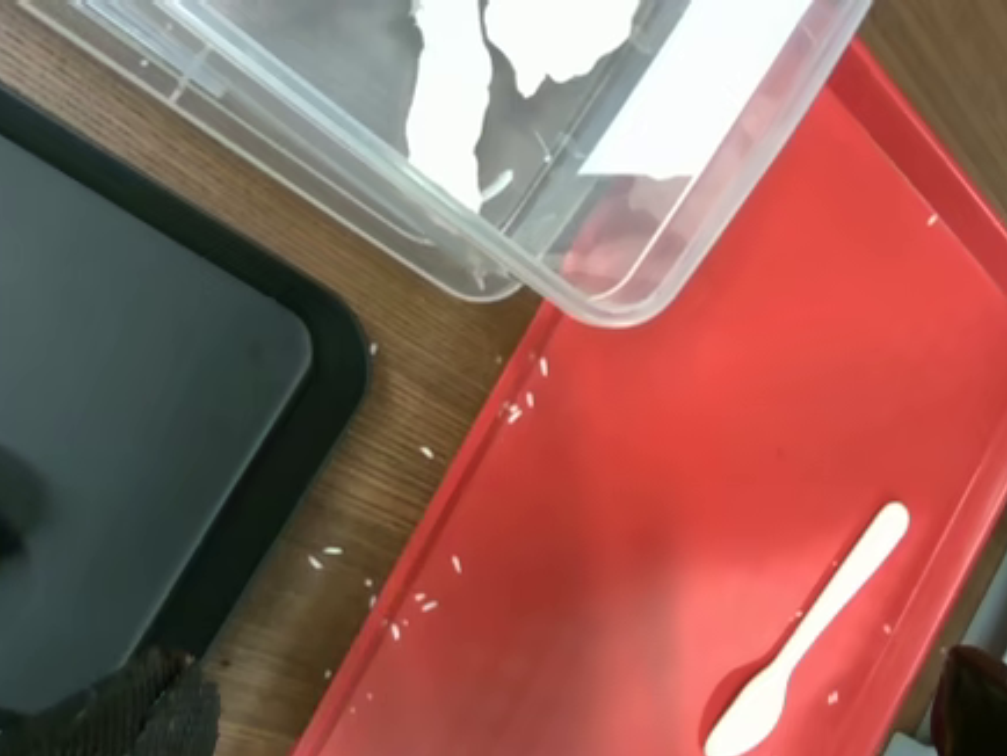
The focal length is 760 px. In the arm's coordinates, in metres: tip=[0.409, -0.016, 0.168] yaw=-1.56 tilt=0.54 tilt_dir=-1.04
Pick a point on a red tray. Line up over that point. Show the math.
Red tray: at (838, 383)
Spot straight below the gripper: (326, 427)
Gap right in the image ≈ 0.232 m
Gap up in the image ≈ 0.000 m
Image right, in the arm's axes = (cos(yaw), sin(yaw)) = (cos(-1.56), sin(-1.56)) = (0.011, -1.000)
Image up, in the arm's axes = (-sin(yaw), cos(yaw)) = (1.000, 0.011)
Move = gap right · image right + gap up · image up = 0.232 · (0.011, -1.000) + 0.000 · (1.000, 0.011) = (0.003, -0.232) m
Goal = tip + move = (0.409, -0.016) + (0.003, -0.232) = (0.412, -0.248) m
Length of the move = √(0.003² + (-0.232)²) = 0.232 m
Lined up already (within 0.02 m)? 0.232 ≥ 0.02, so no
